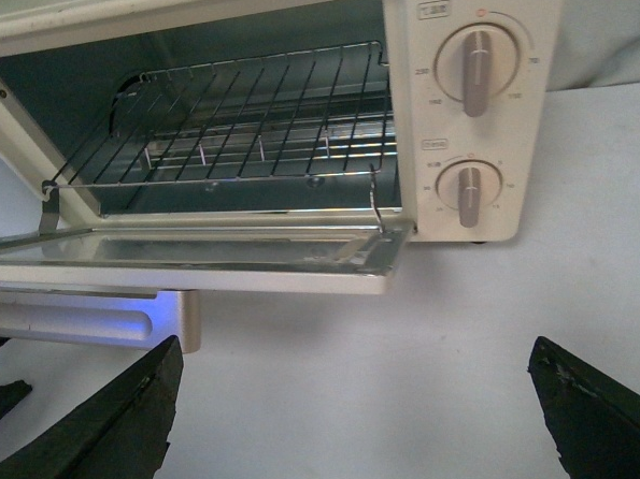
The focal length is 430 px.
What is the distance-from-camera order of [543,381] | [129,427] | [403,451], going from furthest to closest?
[403,451], [543,381], [129,427]

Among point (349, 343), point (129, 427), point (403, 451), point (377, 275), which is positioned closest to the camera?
point (129, 427)

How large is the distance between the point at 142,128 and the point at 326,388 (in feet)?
1.01

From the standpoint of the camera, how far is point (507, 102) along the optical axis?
20.9 centimetres

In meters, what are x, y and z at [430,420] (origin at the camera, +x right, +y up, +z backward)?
(0.063, -0.103, -0.241)

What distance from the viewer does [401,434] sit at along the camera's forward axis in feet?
0.79

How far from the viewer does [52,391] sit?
1.013 feet

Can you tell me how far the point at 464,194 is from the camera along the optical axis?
24.1cm

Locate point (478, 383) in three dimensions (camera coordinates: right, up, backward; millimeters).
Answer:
(93, -85, -250)

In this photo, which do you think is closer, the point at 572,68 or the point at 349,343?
the point at 349,343

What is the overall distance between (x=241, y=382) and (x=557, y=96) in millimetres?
393

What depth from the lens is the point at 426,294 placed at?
11.74 inches

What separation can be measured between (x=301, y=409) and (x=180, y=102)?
347 millimetres

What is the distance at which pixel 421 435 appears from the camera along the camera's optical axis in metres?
0.24

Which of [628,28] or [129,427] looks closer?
[129,427]

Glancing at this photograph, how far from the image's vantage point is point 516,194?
0.823 ft

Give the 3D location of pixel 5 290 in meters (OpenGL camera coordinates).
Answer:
(-0.161, -0.026, -0.214)

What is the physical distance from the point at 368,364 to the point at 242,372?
8.5cm

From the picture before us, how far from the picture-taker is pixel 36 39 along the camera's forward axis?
230mm

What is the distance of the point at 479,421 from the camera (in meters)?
0.24

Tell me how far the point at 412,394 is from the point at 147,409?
0.20 meters

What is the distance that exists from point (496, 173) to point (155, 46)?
1.169 feet

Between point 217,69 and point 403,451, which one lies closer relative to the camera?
point 403,451
